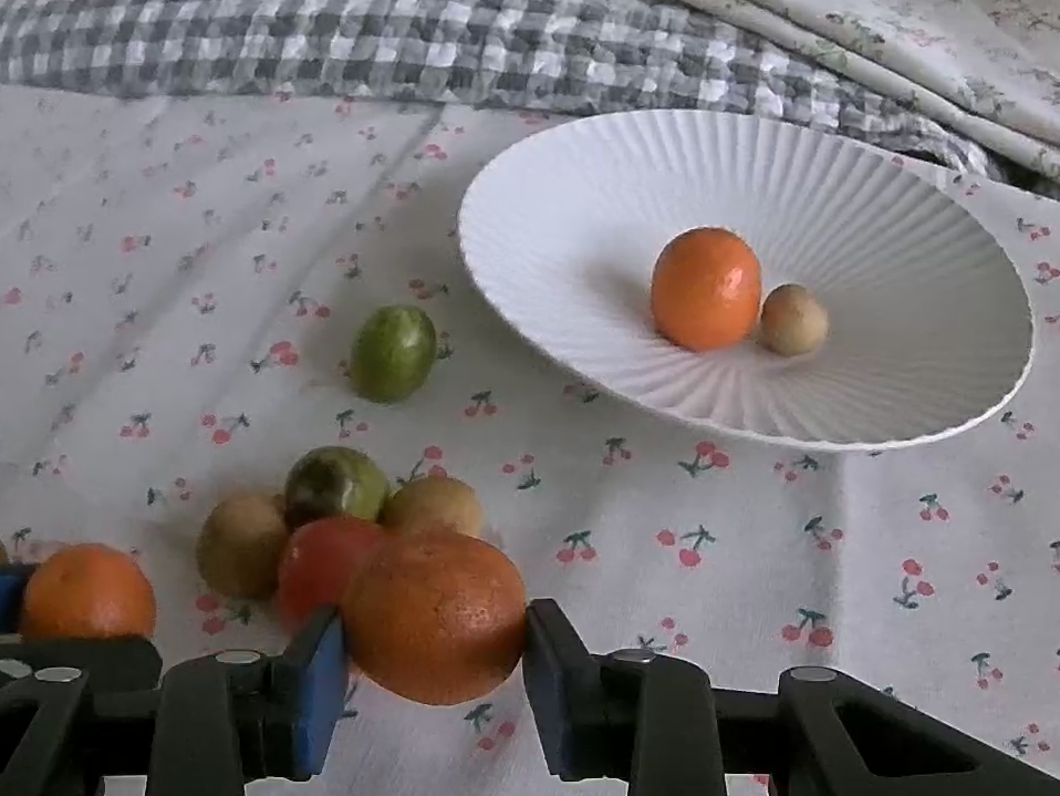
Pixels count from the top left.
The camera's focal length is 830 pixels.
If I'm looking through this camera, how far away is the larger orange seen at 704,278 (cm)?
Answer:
Roughly 26.4 cm
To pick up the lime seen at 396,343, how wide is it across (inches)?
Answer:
Roughly 1.1 in
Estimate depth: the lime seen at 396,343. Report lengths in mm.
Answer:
Roughly 265 mm
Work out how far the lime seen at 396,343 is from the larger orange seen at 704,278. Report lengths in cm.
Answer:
Roughly 10.5 cm
